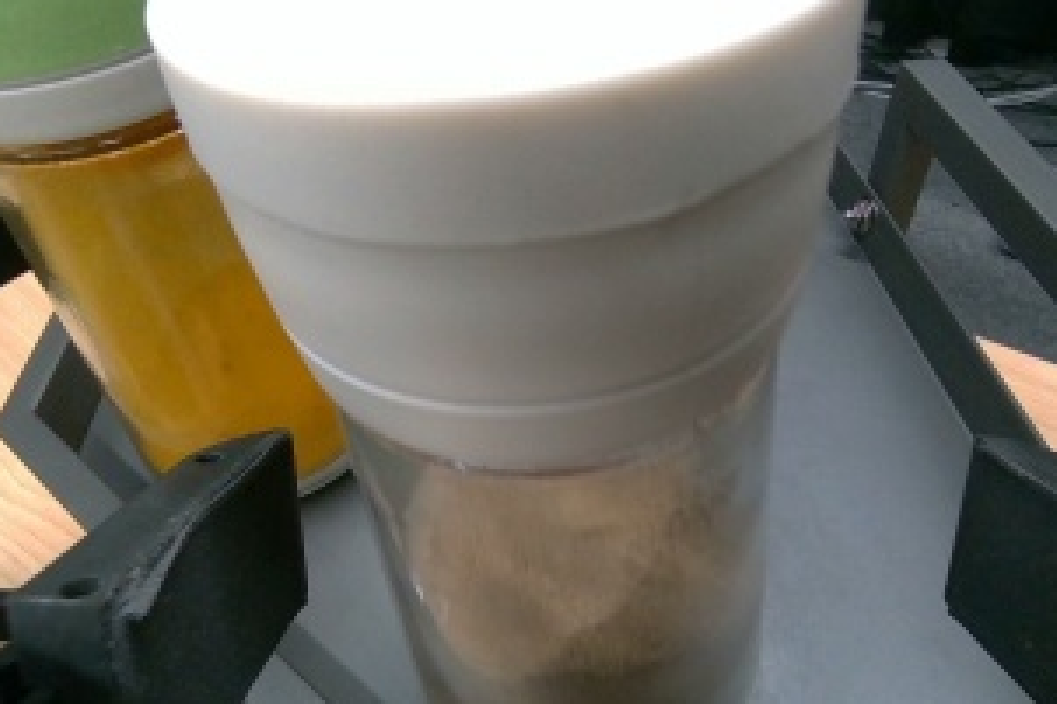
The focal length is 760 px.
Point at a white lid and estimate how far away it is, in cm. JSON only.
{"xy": [432, 117], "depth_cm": 4.8}
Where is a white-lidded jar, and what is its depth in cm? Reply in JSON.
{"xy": [516, 169], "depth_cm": 5.1}
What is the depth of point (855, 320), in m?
0.227
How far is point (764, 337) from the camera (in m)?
0.074
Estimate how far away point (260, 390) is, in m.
0.173
